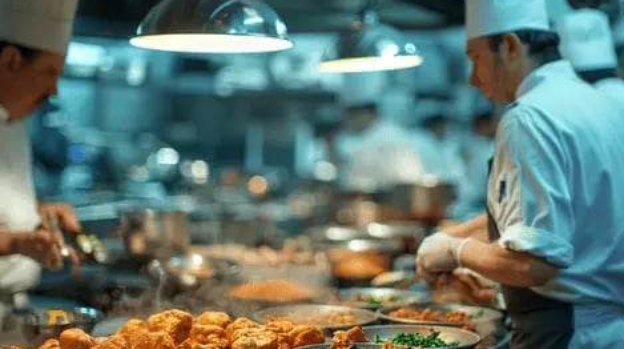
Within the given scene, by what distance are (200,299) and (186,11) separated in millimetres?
1268

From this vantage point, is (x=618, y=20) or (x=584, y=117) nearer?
(x=584, y=117)

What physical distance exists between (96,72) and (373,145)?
2959 mm

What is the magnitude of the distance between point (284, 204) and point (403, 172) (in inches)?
51.7

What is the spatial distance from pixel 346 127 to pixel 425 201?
189 inches

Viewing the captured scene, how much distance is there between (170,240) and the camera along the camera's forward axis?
15.3 feet

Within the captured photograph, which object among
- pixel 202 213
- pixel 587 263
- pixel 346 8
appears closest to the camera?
pixel 587 263

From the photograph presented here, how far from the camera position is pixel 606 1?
16.1 ft

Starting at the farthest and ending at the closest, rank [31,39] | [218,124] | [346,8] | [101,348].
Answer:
[218,124] → [346,8] → [31,39] → [101,348]

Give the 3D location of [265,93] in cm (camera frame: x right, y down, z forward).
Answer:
(-51, -88, 1020)

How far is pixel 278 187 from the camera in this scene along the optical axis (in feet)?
33.6

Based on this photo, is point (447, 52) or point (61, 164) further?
point (447, 52)

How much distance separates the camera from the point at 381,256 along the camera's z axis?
15.4 ft

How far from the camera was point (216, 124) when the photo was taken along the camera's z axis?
39.1 feet

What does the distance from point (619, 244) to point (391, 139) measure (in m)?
6.34

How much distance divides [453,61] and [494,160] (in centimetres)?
853

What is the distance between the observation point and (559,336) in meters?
2.99

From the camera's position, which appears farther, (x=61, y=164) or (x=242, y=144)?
(x=242, y=144)

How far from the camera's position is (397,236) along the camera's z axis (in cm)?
549

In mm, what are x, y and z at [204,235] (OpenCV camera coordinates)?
(-674, 379, 5826)

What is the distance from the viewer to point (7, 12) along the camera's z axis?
3.51 metres

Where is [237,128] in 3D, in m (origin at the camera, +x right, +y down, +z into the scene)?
(-0.96, -0.59, 12.02)

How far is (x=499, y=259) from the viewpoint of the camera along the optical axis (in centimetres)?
287
